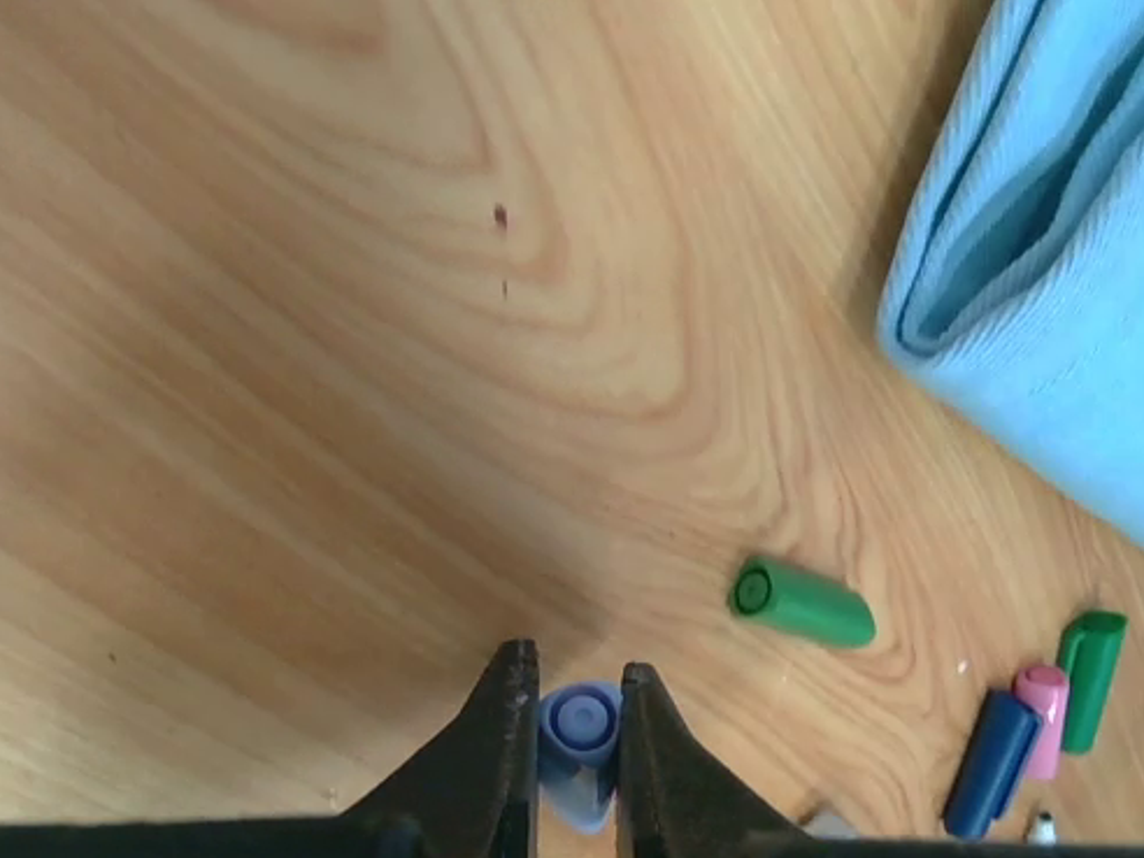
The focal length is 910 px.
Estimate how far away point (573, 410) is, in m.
0.140
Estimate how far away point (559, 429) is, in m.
0.140
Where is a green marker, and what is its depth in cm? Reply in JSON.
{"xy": [782, 596], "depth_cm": 16.7}
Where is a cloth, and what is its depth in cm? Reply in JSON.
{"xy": [1100, 282], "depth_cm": 14.3}
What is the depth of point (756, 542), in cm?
17.0
